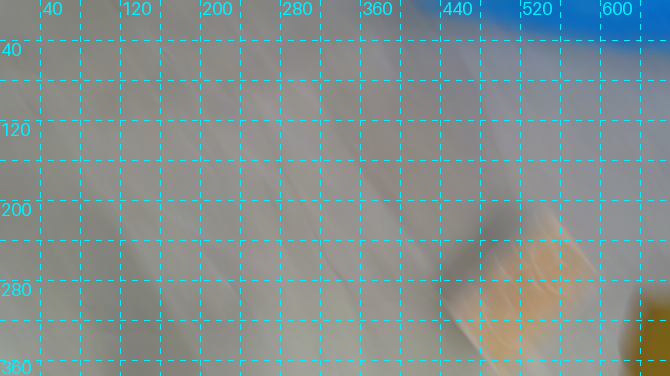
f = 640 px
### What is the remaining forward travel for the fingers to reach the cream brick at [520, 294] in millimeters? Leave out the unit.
131

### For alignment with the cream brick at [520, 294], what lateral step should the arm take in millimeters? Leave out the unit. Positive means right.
90

